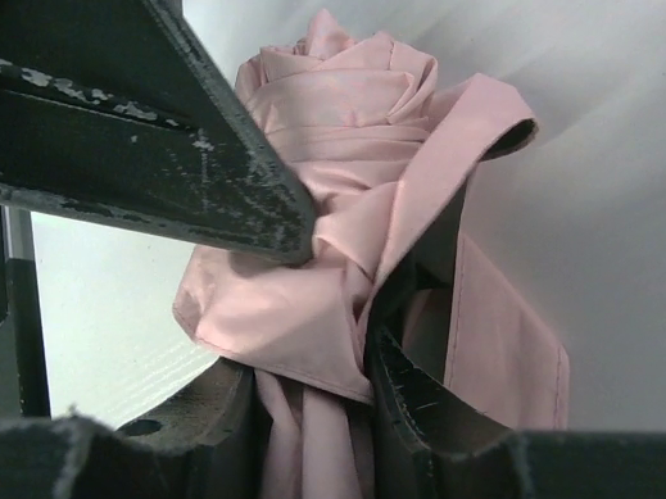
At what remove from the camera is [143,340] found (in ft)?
0.815

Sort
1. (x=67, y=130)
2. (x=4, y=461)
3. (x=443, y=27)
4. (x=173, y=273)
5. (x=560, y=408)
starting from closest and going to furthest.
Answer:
(x=4, y=461) → (x=67, y=130) → (x=560, y=408) → (x=443, y=27) → (x=173, y=273)

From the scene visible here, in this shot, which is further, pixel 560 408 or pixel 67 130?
pixel 560 408

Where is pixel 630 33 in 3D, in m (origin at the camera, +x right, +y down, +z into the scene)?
(0.077, -0.055, 0.132)

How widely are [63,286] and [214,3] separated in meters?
0.194

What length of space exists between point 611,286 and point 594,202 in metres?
0.022

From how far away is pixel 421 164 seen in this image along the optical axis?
4.45 inches

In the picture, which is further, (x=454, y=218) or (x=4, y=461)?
(x=454, y=218)

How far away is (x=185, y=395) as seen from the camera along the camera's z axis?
0.291 ft

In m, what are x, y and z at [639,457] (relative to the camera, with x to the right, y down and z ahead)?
(0.020, 0.014, 0.033)

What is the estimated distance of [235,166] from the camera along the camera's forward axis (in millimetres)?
108

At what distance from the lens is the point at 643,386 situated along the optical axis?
11.7cm

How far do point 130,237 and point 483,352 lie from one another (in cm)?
20.8

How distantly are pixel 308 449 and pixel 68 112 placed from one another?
0.268 ft

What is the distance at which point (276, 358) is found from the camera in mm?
100

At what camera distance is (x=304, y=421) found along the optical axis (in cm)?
9.7

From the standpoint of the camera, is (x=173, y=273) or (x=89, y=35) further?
(x=173, y=273)

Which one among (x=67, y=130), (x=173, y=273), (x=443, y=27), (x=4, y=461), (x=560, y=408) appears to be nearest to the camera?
(x=4, y=461)

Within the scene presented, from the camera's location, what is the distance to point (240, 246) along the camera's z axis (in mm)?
109

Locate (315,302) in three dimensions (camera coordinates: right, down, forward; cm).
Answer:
(-0.4, 1.1, 10.5)

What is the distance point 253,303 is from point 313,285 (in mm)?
13

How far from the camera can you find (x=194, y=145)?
0.348 ft

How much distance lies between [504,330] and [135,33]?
11.0 centimetres
